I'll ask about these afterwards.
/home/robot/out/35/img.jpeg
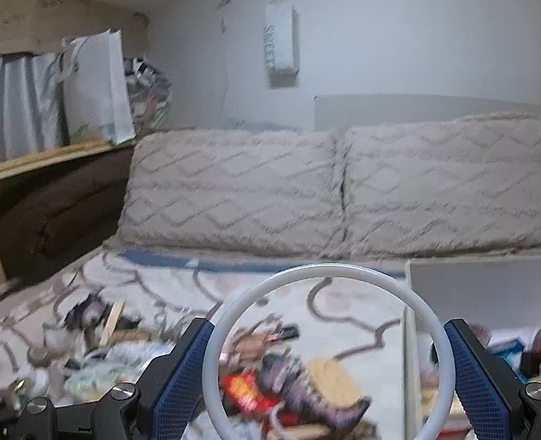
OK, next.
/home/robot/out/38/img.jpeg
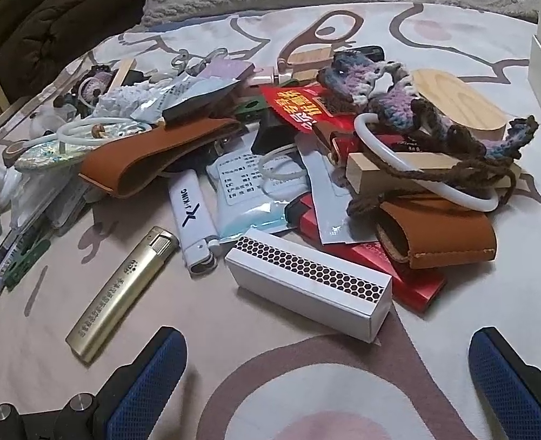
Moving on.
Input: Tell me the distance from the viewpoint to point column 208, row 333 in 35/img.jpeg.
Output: Around 4 inches.
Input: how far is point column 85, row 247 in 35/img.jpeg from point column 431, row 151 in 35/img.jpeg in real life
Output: It's about 39 inches.
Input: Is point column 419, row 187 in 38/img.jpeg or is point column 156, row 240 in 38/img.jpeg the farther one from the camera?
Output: Farther: point column 156, row 240 in 38/img.jpeg
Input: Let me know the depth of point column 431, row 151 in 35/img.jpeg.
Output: Approximately 31 inches.
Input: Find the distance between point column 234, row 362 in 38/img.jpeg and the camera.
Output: Around 5 inches.
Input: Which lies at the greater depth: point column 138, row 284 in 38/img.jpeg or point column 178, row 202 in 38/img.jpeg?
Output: Point column 178, row 202 in 38/img.jpeg is farther.
